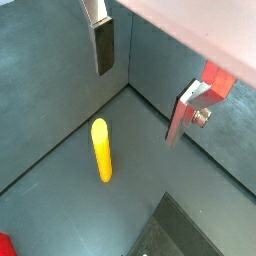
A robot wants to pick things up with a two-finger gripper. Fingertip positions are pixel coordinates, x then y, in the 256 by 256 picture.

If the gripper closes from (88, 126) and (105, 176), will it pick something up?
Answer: Yes

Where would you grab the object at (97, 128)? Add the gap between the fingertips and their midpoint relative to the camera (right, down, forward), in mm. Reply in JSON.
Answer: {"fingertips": [[87, 149], [115, 141]], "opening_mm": 45, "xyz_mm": [-37, 20, 247]}

